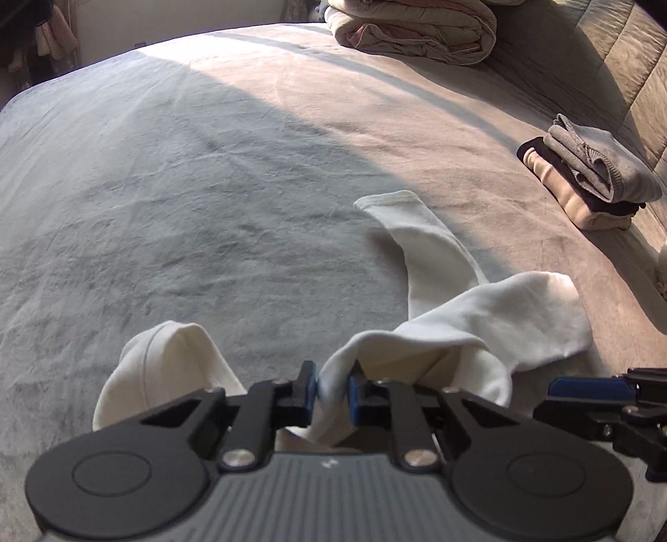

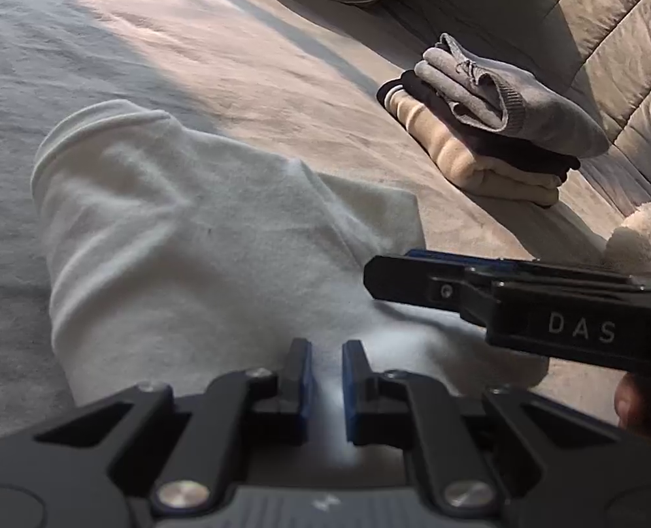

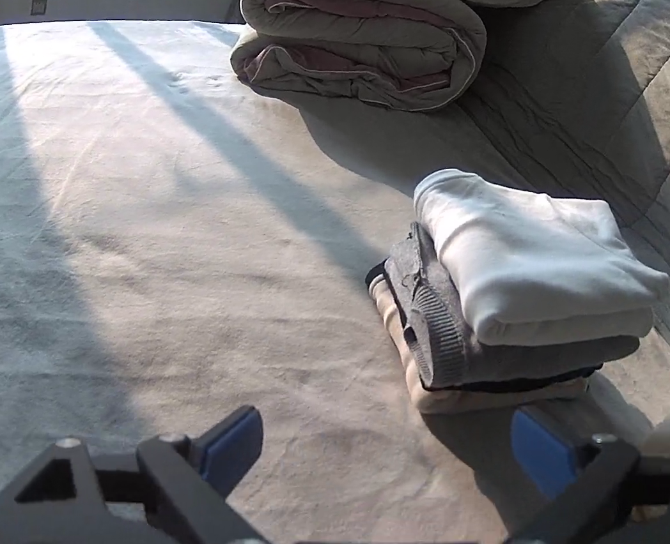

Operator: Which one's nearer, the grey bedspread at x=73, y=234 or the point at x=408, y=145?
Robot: grey bedspread at x=73, y=234
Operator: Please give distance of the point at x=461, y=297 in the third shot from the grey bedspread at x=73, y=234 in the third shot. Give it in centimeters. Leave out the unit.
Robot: 39.3
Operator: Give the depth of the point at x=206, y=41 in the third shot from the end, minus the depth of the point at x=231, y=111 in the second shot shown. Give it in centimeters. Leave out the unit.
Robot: 35.5
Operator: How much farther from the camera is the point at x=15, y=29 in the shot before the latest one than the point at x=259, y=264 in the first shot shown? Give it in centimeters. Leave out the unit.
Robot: 5.8
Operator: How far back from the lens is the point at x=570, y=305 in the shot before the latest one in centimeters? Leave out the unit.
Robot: 12.2
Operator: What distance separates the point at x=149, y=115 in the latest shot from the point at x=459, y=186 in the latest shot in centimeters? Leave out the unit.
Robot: 53.2
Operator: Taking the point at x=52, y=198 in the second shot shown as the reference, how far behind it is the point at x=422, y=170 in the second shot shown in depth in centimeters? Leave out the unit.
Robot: 28.7
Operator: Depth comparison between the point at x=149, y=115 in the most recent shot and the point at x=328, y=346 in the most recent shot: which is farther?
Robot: point at x=149, y=115 in the most recent shot
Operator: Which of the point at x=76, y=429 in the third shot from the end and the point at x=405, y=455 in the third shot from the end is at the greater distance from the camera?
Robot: point at x=76, y=429 in the third shot from the end
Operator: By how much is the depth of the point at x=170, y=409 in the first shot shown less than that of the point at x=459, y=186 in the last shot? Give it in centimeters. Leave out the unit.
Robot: 30.7
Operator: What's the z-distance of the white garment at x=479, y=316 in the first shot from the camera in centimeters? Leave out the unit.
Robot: 19.0
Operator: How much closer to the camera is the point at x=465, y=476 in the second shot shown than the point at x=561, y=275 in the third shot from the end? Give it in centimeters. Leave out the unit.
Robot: 15.8
